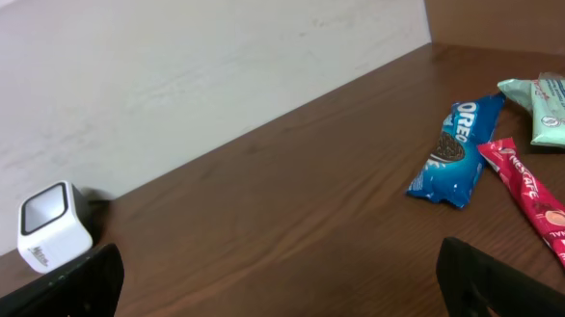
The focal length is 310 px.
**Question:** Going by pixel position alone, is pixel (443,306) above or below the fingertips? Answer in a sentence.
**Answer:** In the image, pixel (443,306) is below the fingertips.

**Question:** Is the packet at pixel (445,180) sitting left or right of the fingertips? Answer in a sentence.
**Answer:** That's right.

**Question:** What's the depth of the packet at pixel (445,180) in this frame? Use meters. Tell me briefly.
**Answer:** Around 0.302 meters.

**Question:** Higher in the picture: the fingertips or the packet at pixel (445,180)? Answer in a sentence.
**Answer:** In the picture, the packet at pixel (445,180) appears higher than the fingertips.

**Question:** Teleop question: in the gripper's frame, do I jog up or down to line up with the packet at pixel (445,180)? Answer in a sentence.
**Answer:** It's down in the gripper's frame.

